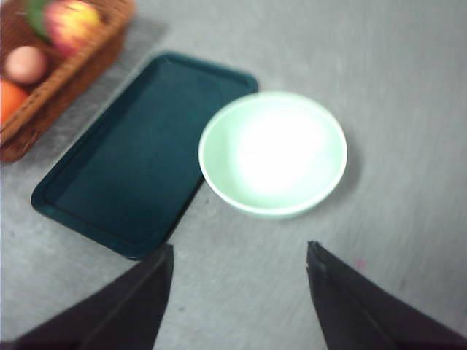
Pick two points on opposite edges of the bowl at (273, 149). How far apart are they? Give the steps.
Physical size ≈ 13.5 cm
Opposite edges: (198, 154), (346, 154)
Size in the image = 346 - 198 = 148 px
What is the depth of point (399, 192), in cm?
33.1
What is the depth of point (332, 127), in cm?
31.7
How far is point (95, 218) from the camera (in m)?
0.342
